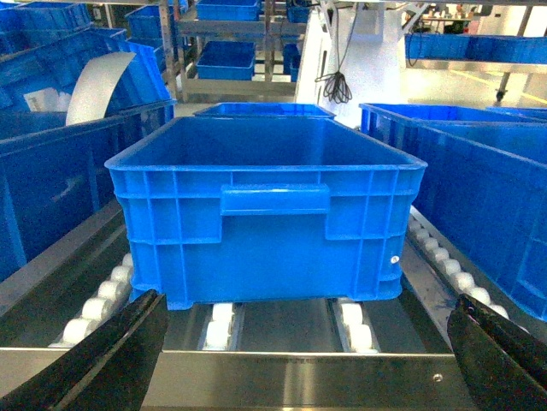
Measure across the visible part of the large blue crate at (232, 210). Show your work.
Physical size ≈ 28.9 cm
Edge pixels: (125, 216), (411, 202)
Size in the image = √((411 - 125)² + (216 - 202)²) = 286 px
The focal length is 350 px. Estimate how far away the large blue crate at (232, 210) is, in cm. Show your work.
Depth = focal length × physical size / size in the image = 350 × 28.9 / 286 = 35.4 cm
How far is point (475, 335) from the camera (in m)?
0.089
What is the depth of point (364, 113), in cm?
108.8
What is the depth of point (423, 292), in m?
0.385
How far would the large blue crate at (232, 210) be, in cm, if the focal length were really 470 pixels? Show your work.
Depth = focal length × physical size / size in the image = 470 × 28.9 / 286 = 47.5 cm
